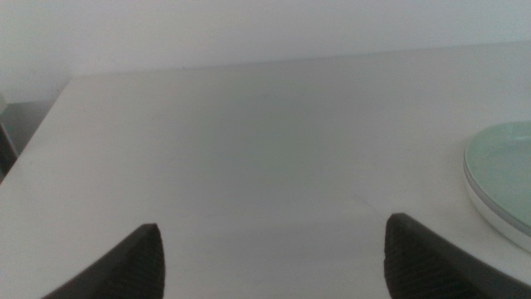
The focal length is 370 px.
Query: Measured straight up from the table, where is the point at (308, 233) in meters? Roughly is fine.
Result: 0.00
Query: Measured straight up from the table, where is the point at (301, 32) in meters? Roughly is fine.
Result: 0.05
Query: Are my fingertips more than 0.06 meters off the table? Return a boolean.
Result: true
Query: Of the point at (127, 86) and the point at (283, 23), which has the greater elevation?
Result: point at (283, 23)
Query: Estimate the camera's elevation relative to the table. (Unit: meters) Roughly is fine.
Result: 0.23
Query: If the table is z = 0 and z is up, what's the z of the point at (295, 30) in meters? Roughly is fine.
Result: 0.05
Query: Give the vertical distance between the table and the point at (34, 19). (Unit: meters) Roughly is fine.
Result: 0.09
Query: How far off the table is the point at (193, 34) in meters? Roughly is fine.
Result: 0.06
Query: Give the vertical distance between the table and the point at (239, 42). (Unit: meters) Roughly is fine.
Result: 0.04
